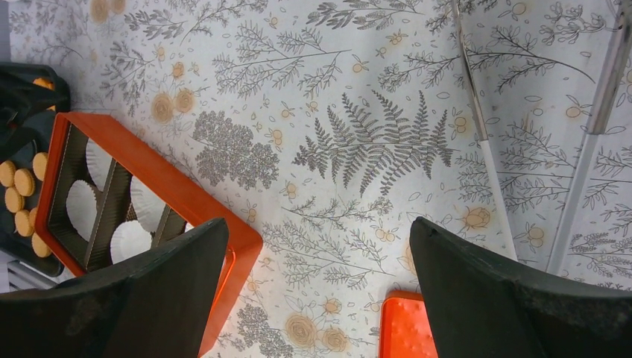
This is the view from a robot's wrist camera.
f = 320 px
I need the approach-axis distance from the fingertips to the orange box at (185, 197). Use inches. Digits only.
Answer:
5.6
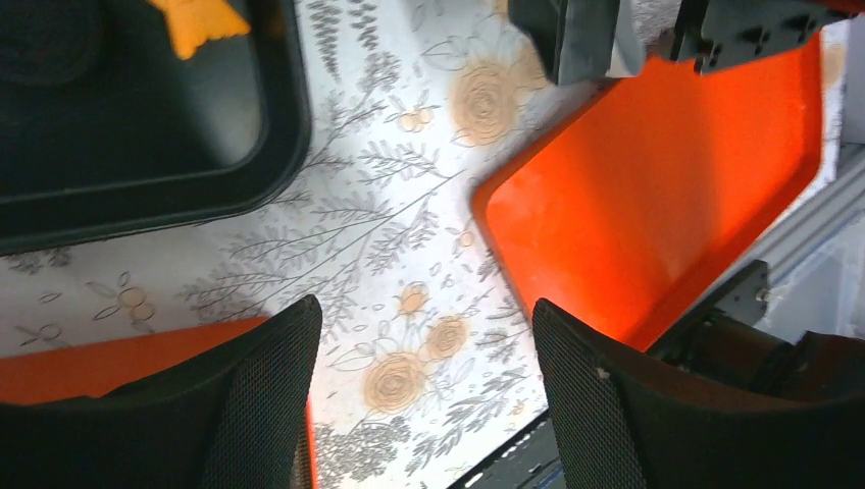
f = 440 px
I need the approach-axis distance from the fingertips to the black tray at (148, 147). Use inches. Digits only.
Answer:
2.5
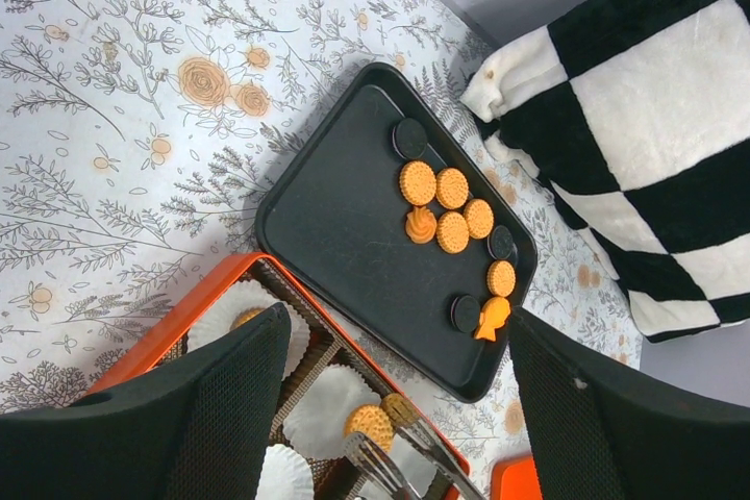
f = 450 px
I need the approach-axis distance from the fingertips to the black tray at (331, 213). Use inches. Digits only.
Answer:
9.0
